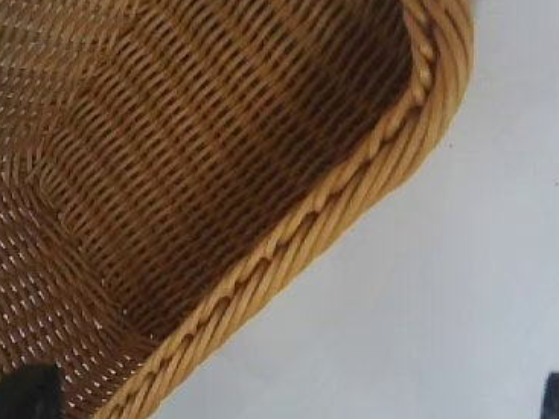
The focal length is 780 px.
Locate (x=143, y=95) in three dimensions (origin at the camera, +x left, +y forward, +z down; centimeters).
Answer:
(5.8, 33.9, -4.9)

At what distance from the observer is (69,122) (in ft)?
1.197

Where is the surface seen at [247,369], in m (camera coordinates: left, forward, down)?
(0.014, 0.337, 0.069)

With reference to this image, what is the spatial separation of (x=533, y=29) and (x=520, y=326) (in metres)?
0.100

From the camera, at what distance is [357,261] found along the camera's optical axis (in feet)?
0.987

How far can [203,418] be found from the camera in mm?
354

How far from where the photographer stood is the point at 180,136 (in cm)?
33.3

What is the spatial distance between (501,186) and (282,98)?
0.297 ft

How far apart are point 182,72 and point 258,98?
0.039m

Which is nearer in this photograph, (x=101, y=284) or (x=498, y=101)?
(x=498, y=101)

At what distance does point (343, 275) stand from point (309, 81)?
0.249 ft

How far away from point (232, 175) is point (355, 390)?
10.0 cm

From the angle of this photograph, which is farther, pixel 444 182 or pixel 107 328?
pixel 107 328

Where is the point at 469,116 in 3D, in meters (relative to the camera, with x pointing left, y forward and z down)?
(-0.066, 0.270, -0.032)

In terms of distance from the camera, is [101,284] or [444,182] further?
[101,284]

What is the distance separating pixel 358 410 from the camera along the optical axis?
30.9 cm

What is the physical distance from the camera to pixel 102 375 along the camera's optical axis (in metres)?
0.339

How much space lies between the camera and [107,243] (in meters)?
0.362

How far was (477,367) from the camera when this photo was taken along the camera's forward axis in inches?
10.99

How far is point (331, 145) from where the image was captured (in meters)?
0.293

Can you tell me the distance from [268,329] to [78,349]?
0.280ft
